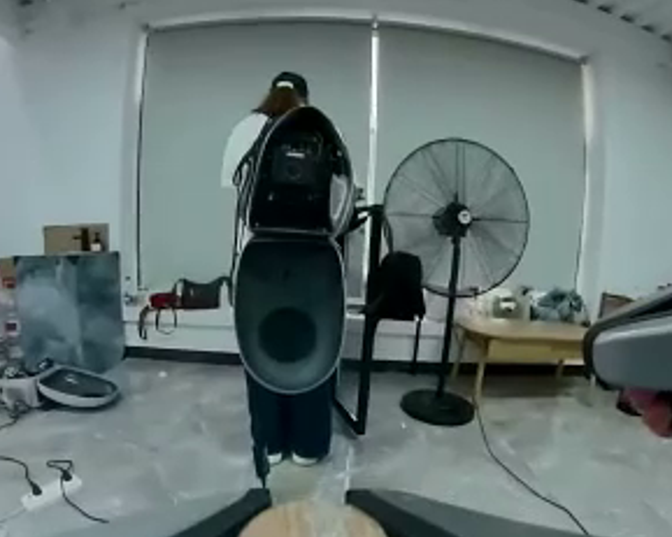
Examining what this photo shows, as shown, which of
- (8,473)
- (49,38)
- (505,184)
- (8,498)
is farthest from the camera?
(49,38)

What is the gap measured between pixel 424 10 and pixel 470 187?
60.77 inches

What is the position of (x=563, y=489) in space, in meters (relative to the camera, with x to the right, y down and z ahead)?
(0.962, 0.862, 1.145)

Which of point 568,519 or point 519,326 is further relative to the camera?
point 519,326

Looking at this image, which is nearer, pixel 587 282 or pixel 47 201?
pixel 47 201

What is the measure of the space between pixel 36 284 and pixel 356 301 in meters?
2.147

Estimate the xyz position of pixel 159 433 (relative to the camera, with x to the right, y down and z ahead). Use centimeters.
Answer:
(-80.3, 73.9, 136.0)

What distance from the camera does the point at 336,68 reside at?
2392 mm

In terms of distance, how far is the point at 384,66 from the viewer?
95.08 inches

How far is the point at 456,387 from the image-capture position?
2188 millimetres

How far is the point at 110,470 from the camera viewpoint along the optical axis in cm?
104.3

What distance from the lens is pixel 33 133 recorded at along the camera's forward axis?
6.841 feet

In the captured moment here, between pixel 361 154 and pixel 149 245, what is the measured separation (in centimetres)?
165.7

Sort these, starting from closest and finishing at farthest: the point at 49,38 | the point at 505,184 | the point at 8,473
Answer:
1. the point at 8,473
2. the point at 505,184
3. the point at 49,38

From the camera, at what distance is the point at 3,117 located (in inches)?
80.68

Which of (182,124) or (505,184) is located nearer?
(505,184)

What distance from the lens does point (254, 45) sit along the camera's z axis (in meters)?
2.349

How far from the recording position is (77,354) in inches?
68.44

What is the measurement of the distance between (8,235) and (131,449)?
2210 millimetres

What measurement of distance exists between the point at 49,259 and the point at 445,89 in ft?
9.310

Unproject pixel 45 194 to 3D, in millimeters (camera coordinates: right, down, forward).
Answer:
(-2118, -630, 2127)

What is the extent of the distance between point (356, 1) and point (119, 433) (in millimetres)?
3002

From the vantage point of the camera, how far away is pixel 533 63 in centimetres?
248.3
